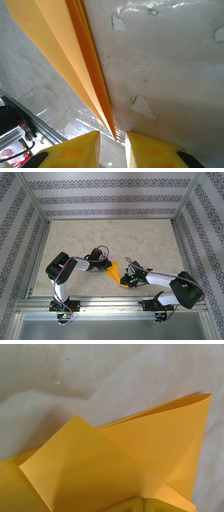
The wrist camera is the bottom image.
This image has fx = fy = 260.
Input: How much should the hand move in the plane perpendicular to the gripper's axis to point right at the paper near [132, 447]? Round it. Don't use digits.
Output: Left zero inches, up one inch.
